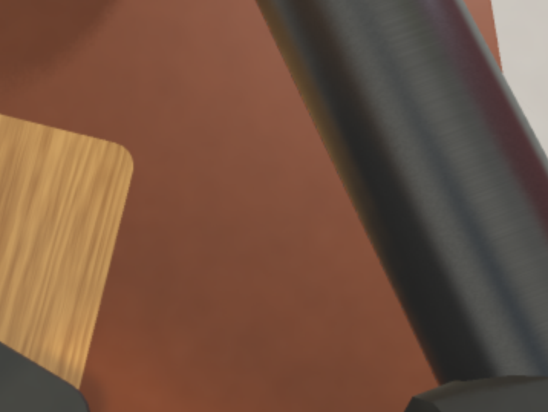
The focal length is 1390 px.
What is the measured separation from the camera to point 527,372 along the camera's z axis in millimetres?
520

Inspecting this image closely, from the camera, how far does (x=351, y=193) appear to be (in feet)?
1.907

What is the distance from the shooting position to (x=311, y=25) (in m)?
0.586

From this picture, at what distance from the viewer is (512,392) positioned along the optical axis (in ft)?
1.683
